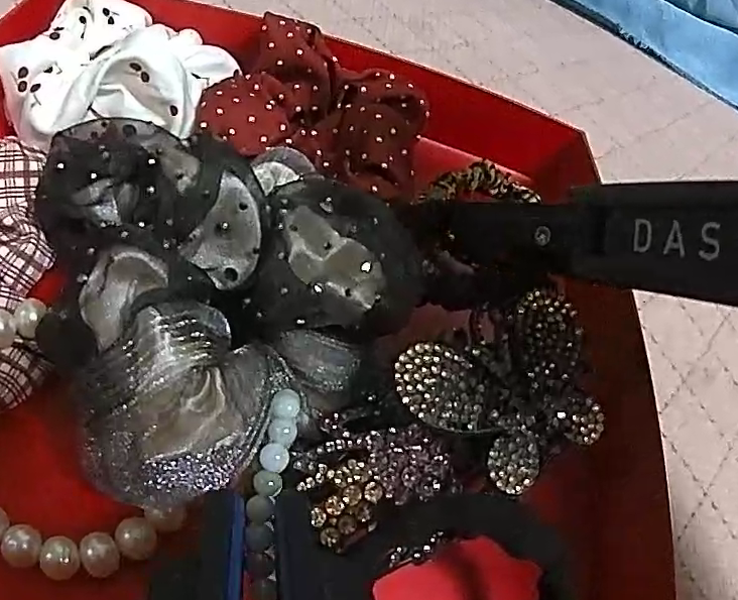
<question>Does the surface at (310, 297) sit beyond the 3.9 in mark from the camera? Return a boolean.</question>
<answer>True</answer>
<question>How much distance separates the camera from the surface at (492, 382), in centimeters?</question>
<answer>About 13.2 cm</answer>
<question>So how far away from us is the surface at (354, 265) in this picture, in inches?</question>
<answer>About 5.6 in</answer>
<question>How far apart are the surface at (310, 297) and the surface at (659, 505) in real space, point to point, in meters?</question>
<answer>About 0.107 m</answer>
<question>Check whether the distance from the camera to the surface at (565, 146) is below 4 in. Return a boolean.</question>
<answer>False</answer>
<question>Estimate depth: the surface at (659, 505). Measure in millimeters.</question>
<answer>About 146 mm</answer>
